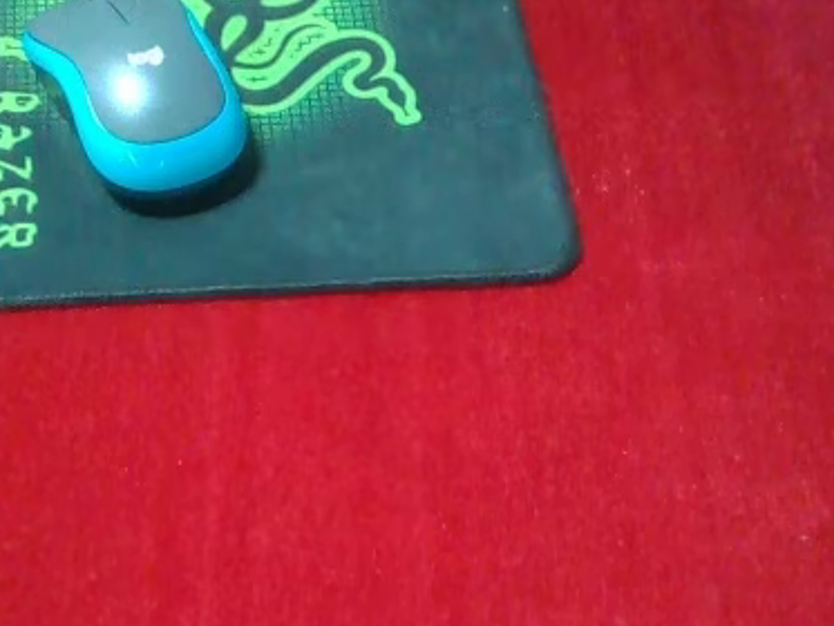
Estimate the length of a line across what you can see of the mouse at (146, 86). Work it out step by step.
True size ≈ 5.2 cm
Edges: (76, 127), (214, 47)
Size in the image = √((214 - 76)² + (127 - 47)²) = 160 px
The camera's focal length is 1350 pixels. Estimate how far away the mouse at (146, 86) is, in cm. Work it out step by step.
Distance from the camera = focal length · true size / size in the image = 1350 · 5.2 / 160 = 43.9 cm
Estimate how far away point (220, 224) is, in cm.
44.7
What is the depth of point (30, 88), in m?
0.475
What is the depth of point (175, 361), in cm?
42.0
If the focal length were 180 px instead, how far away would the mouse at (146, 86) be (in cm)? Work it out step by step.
Distance from the camera = focal length · true size / size in the image = 180 · 5.2 / 160 = 5.8 cm
